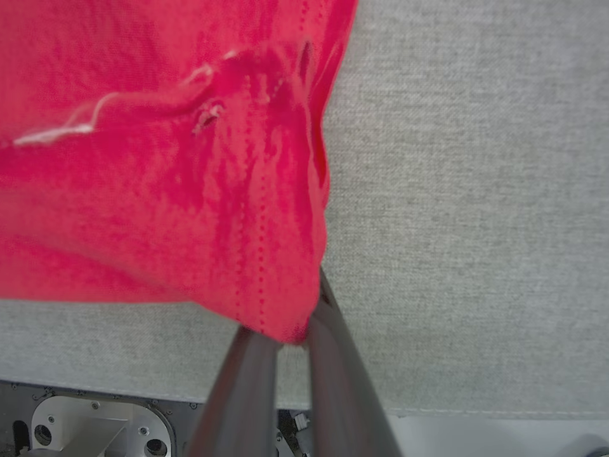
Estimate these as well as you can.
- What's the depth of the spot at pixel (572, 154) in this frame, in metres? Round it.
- approx. 0.10 m
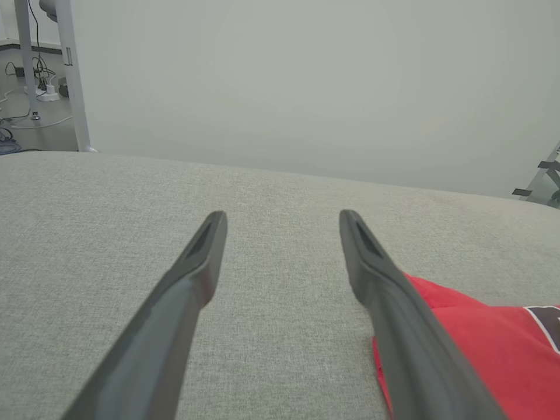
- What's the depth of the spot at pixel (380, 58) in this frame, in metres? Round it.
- approx. 0.58 m
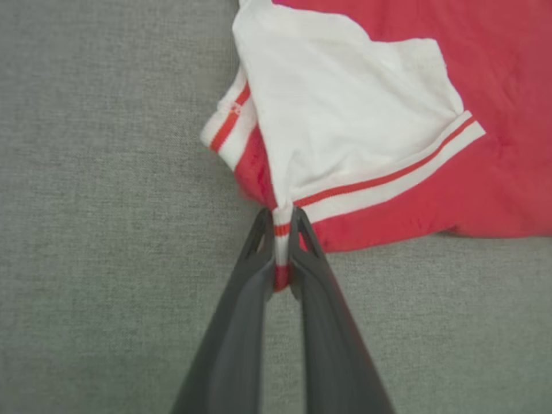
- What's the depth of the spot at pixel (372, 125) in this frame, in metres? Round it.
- approx. 0.15 m
